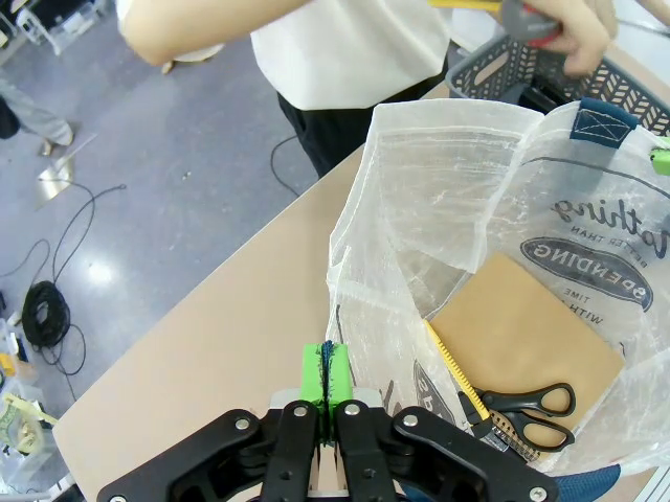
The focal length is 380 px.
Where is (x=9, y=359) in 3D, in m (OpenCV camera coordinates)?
(-1.043, 0.330, 0.901)

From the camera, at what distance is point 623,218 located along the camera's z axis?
0.222 m

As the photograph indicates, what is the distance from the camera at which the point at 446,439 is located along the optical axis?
3.68 inches

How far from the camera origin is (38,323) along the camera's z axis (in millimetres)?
1533

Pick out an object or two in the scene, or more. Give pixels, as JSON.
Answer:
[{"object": "thin strip", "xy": [452, 366]}]

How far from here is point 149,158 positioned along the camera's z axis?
173.8 centimetres

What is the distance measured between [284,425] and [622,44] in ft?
4.899

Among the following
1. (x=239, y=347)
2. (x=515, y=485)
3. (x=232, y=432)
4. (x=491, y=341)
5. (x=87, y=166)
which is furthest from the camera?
(x=87, y=166)

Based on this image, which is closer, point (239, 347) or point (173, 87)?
point (239, 347)

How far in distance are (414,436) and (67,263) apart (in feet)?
6.679

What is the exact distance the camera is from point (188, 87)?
1.878 meters

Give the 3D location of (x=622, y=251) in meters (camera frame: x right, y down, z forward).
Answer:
(0.238, -0.006, 0.241)

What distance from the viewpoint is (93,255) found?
1.601 m

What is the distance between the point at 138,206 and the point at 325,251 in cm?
150.9

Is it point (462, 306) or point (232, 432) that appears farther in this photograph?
point (462, 306)

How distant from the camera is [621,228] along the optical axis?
0.229m

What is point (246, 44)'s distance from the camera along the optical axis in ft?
6.316

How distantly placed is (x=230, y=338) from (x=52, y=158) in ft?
7.700
